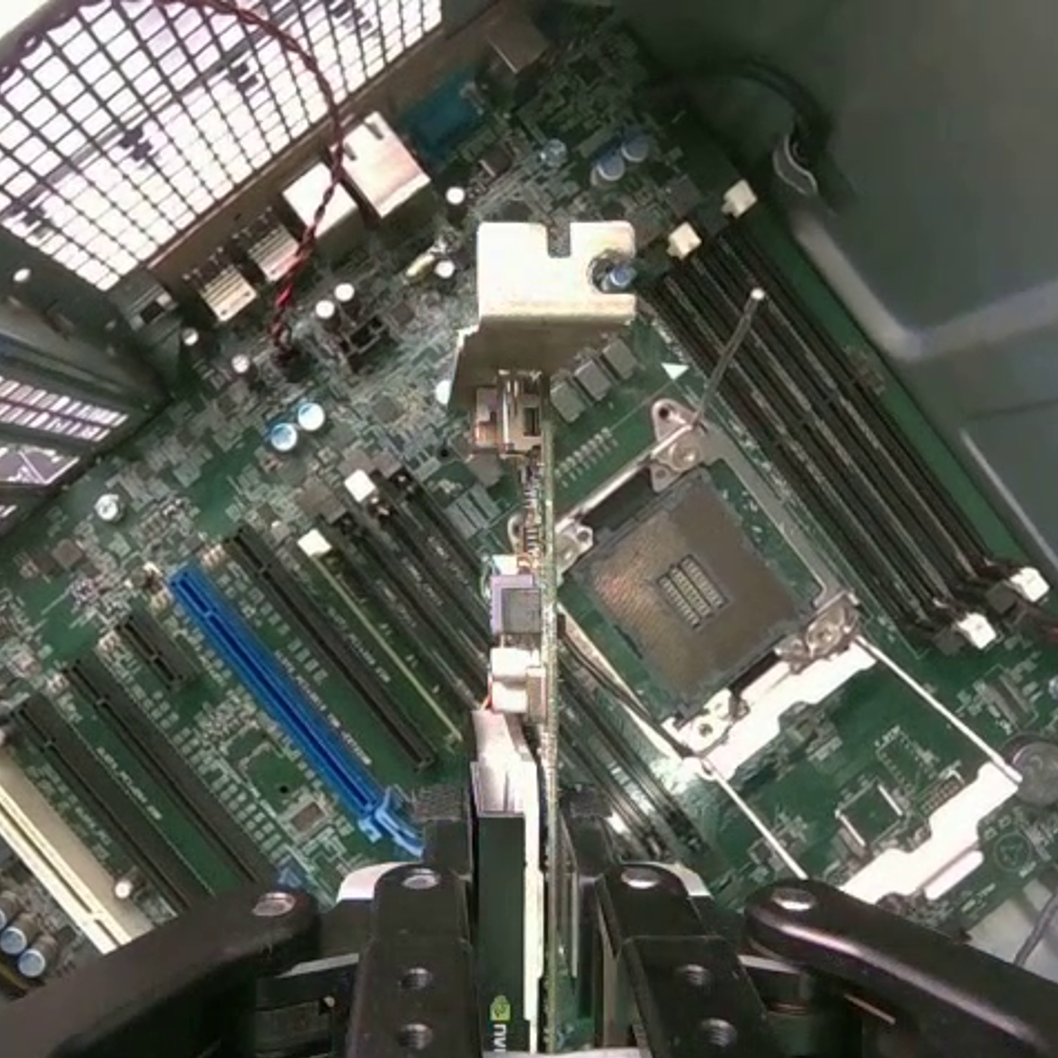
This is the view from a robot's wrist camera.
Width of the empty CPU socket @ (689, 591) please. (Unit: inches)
Around 1.9 inches.
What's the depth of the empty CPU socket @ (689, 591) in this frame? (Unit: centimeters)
Around 26.8 centimeters.
